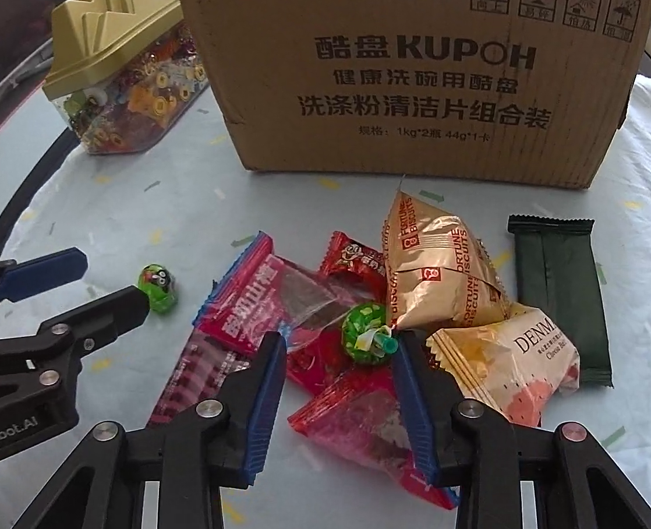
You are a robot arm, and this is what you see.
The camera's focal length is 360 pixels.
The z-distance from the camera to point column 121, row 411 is 6.3 in.
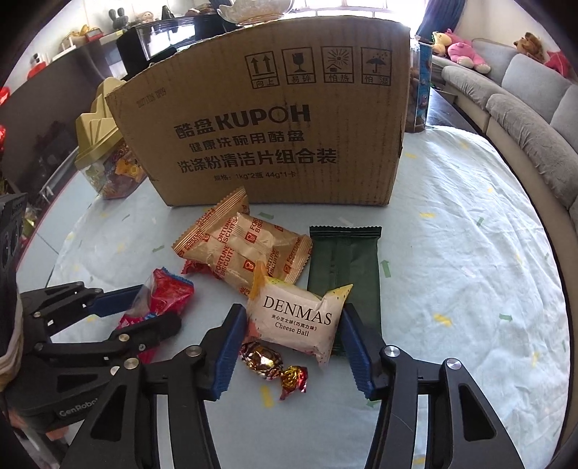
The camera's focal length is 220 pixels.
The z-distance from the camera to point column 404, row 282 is 5.5 in.
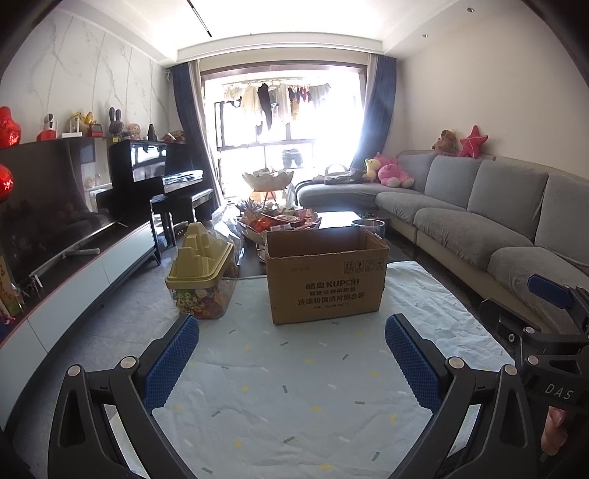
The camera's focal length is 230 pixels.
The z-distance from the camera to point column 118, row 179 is 55.2 in.
